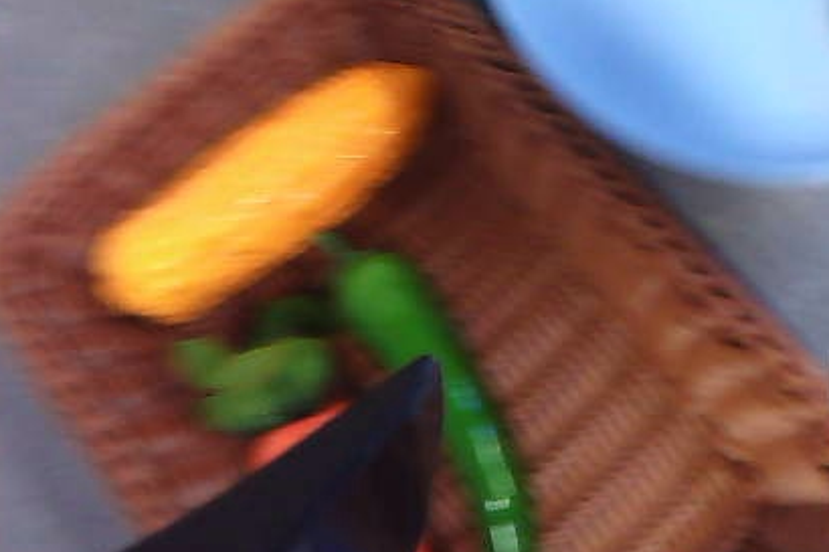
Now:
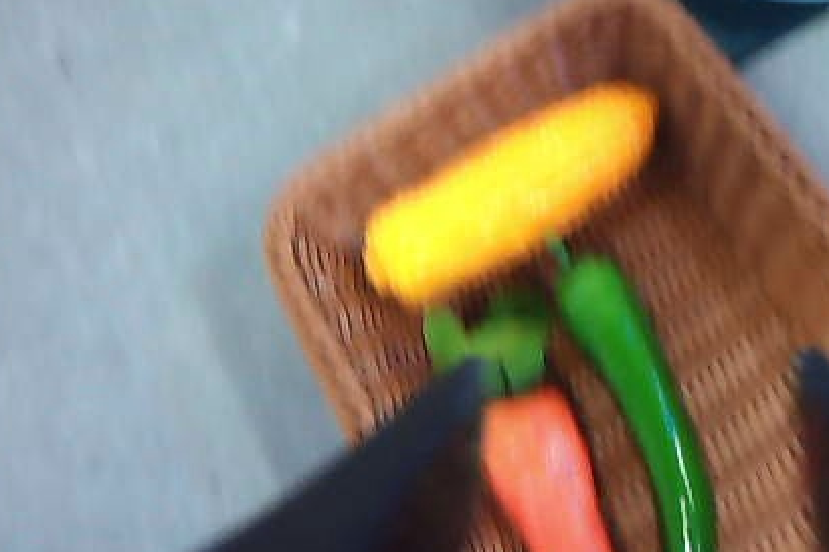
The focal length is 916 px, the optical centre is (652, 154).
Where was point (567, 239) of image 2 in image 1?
[339, 229]
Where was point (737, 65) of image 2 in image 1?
hidden
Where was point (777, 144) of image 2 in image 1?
[551, 105]
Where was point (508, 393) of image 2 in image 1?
[292, 413]
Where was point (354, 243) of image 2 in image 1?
[90, 272]
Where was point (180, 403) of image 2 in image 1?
out of view
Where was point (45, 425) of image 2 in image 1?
out of view
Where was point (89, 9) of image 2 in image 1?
out of view
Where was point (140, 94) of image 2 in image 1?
out of view
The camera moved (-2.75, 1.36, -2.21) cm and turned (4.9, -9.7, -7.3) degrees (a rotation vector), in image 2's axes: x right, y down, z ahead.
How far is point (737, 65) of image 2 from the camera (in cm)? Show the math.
Match in image 1: hidden, so can't triangulate
Estimated depth ≈ 44.0 cm
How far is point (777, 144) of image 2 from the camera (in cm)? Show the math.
Match in image 1: (551, 105)
Lens distortion: small
Without the rotation = (551, 105) rotated by (-4.9, 9.7, 7.3) degrees = (708, 181)
Disparity in x = 708 − 777 = -69 px
Pixels from centre = 708 − 652 = 56 px
Depth = (focal length × move right − pixels from centre × move ahead) ÷ disparity = (916 × (-2.75) − 56 × (-2.21)) ÷ (-69) = (-2519 − (-123.76)) ÷ (-69) = -2395.24 ÷ (-69) = 34.7 cm
